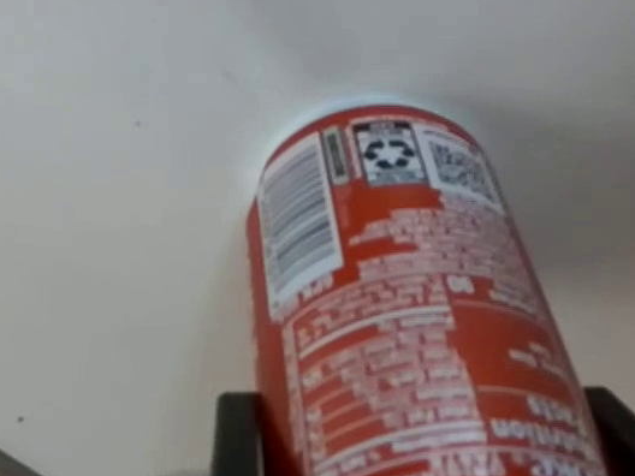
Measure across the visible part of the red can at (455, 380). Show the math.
True size ≈ 5.3 cm
Endpoints: (264, 454), (561, 340)
Apparent size = √((561 − 264)² + (454 − 340)²) = 318 px
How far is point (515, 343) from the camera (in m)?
0.139
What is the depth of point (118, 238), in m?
0.208
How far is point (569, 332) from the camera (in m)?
0.242
